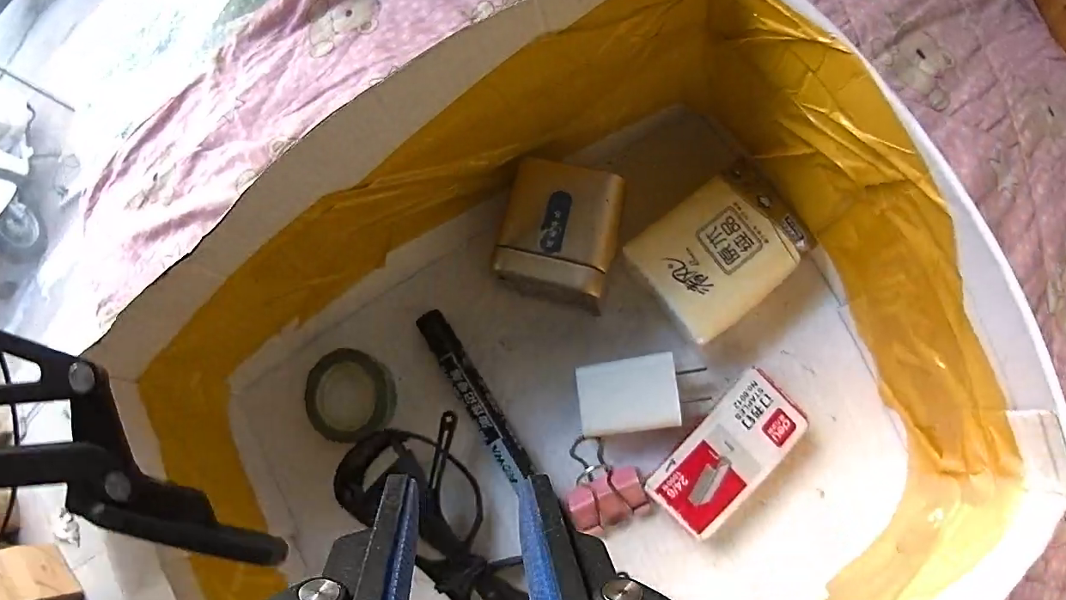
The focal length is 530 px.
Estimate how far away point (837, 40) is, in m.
0.109
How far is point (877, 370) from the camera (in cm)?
18.4
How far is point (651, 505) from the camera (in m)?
0.216
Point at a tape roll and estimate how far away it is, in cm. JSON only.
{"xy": [349, 391], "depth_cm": 25.1}
